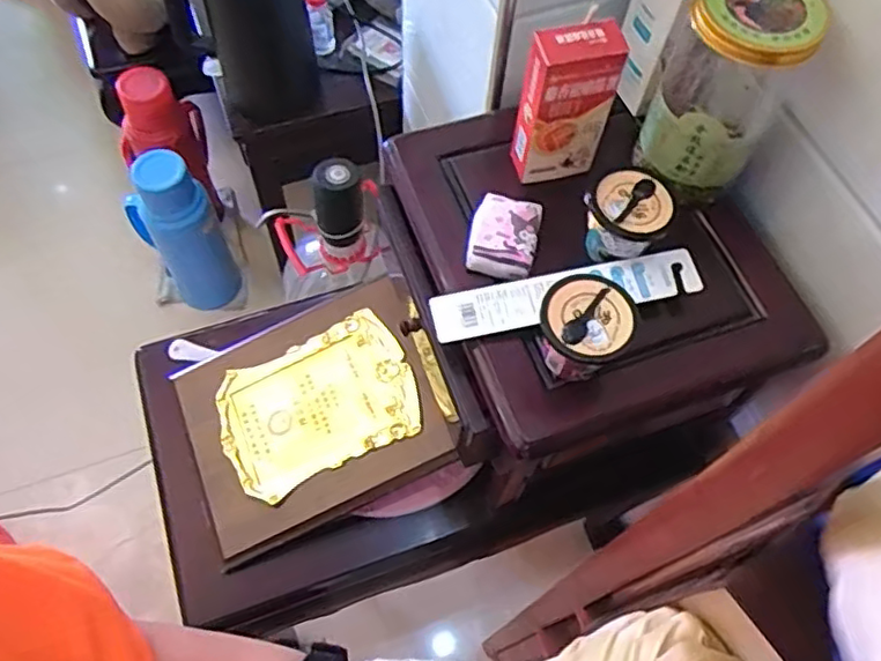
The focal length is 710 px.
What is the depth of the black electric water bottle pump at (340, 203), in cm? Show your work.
Opposite edges: (336, 158), (339, 247)
Real size ~ 13.5 cm
Apparent size = sqrt((339 - 336)**2 + (247 - 158)**2) = 89 px
Distance = focal length * real size / apparent size = 710 * 13.5 / 89 = 107.7 cm
